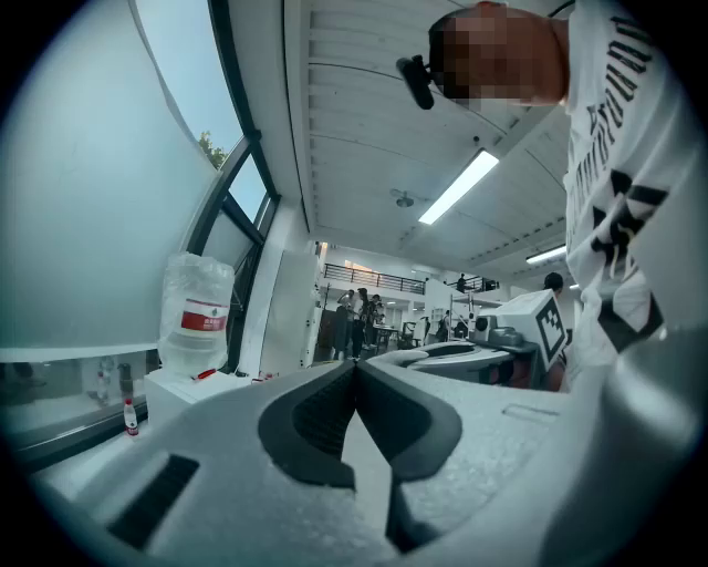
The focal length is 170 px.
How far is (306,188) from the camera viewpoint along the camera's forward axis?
2024 millimetres

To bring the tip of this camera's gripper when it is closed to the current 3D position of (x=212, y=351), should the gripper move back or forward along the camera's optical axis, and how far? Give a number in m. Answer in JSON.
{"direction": "forward", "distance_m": 0.390}

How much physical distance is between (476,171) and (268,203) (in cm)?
236.7

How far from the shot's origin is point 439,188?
72.72 inches

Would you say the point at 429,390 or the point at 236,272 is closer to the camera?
the point at 429,390

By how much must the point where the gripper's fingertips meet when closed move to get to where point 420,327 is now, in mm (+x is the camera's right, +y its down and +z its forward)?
(1495, 1005, 3438)

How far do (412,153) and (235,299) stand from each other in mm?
2471

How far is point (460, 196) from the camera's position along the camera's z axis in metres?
1.49

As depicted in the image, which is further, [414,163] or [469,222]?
[469,222]

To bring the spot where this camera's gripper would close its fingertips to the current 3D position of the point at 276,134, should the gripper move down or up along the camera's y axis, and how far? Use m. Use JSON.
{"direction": "up", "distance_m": 1.387}

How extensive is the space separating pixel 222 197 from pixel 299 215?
1374 mm

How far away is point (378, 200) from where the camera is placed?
232.4cm

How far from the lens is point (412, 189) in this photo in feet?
6.52

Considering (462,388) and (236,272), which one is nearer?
(462,388)

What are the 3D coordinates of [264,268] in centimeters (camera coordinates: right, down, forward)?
(-102.5, -13.5, 179.2)

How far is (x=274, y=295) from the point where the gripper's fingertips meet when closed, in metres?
1.88

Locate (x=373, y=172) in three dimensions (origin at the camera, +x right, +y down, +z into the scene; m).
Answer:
(0.233, -1.309, 1.814)

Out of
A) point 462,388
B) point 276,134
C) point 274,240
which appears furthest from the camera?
point 274,240

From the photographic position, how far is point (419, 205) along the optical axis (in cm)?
223.8

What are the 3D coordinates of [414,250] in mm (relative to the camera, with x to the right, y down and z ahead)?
(1352, -664, 3613)

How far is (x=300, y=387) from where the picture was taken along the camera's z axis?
71 mm

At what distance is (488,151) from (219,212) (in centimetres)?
221.0

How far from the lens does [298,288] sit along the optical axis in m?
1.82

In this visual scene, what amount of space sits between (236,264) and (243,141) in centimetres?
118.3

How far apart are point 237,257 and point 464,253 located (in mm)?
4118

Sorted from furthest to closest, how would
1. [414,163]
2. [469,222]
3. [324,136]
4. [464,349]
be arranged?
1. [469,222]
2. [414,163]
3. [324,136]
4. [464,349]

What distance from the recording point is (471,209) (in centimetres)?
204.2
